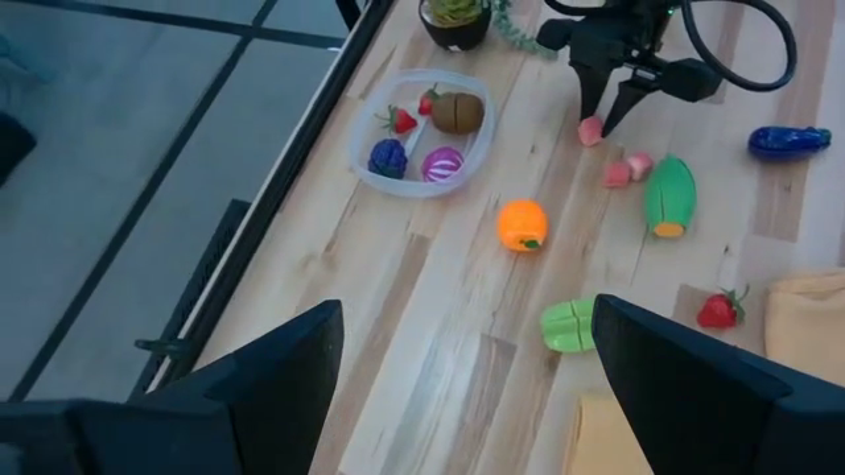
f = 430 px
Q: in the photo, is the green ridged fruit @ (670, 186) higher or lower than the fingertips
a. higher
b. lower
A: a
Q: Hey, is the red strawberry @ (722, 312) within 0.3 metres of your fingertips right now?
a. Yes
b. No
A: b
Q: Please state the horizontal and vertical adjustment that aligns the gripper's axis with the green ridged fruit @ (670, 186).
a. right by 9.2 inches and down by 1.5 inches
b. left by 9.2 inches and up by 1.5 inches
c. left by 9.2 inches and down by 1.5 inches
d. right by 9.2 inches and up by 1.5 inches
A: a
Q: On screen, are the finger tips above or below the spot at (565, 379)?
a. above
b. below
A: a
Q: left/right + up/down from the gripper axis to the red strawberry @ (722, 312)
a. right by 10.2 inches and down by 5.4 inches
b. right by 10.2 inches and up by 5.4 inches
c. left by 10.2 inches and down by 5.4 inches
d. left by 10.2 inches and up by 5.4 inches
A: a
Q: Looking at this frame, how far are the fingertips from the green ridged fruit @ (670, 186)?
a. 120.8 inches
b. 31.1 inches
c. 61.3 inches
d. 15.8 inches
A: d
